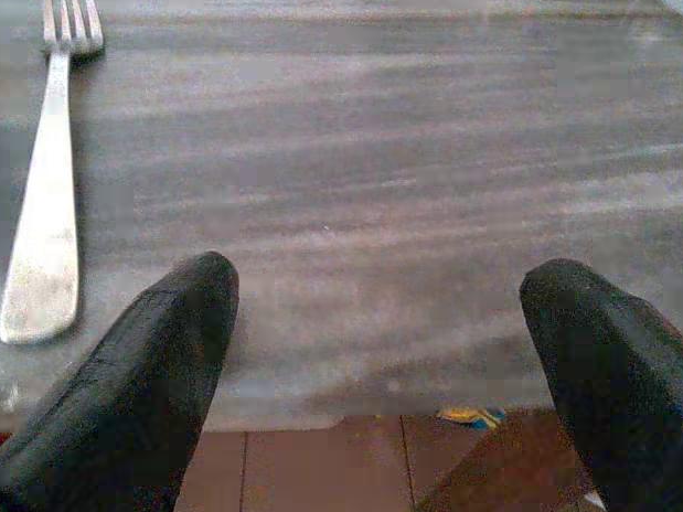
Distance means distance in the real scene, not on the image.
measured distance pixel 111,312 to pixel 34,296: 17 mm
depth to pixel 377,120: 158 mm
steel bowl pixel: not in view
